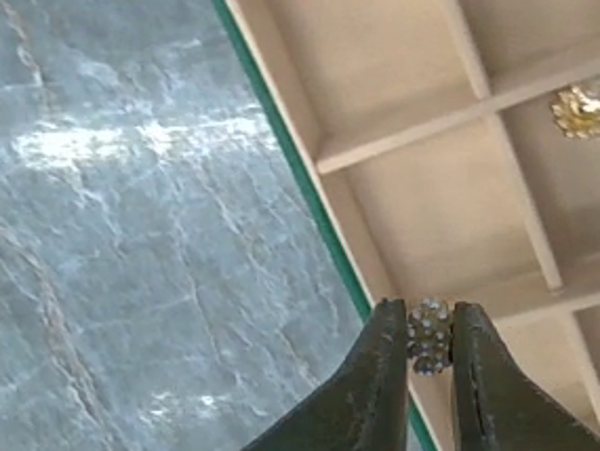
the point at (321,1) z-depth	181 millimetres
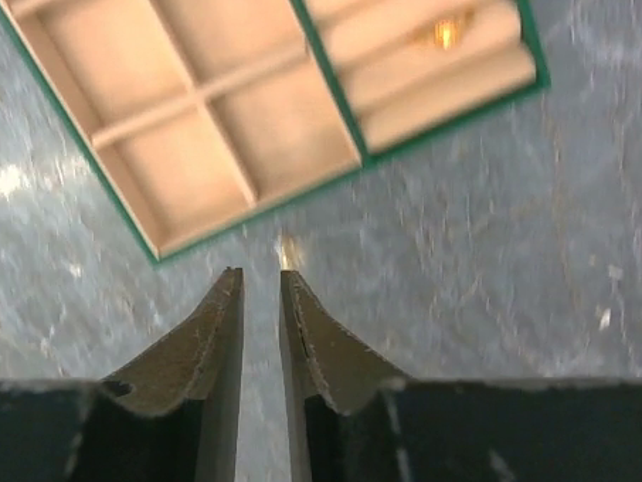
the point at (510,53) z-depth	189 millimetres
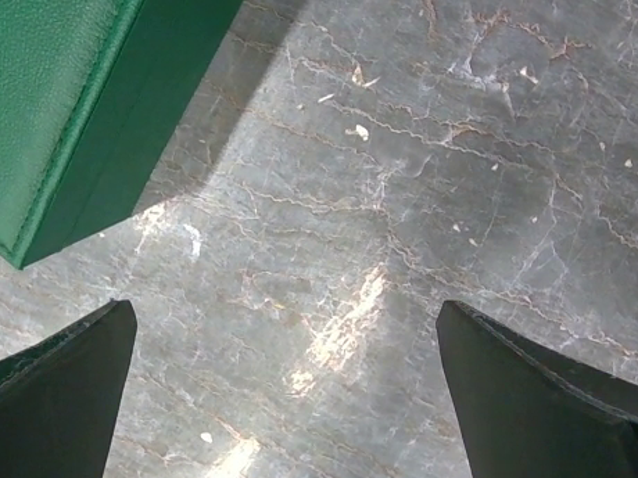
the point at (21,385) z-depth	88 millimetres
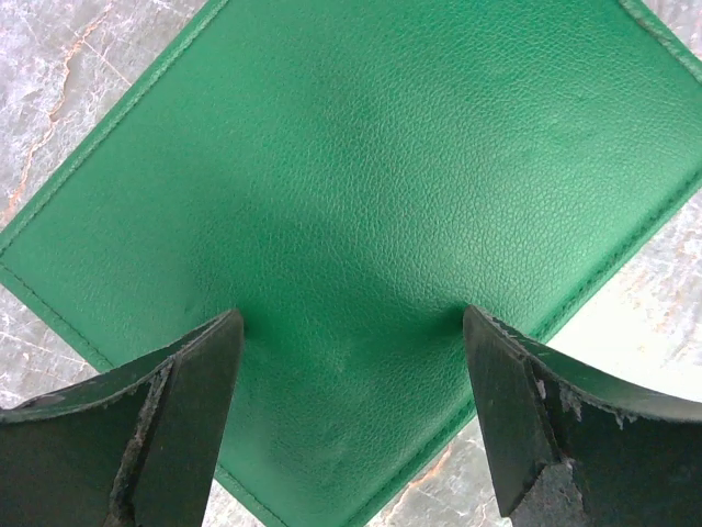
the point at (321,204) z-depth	148 millimetres
